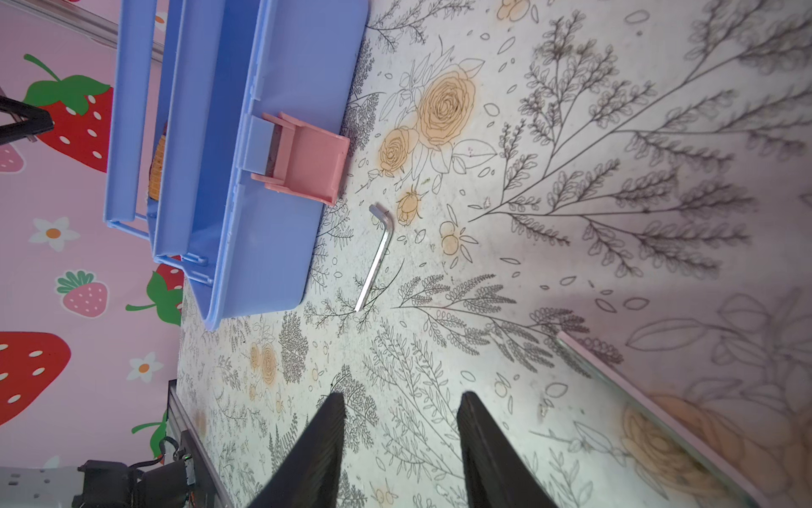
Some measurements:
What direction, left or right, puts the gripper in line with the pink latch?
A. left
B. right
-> A.
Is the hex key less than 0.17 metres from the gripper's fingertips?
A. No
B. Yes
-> B.
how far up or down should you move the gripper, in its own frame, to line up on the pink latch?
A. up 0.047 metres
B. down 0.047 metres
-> A.
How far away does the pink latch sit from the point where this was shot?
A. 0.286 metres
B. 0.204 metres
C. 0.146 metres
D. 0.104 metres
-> B.
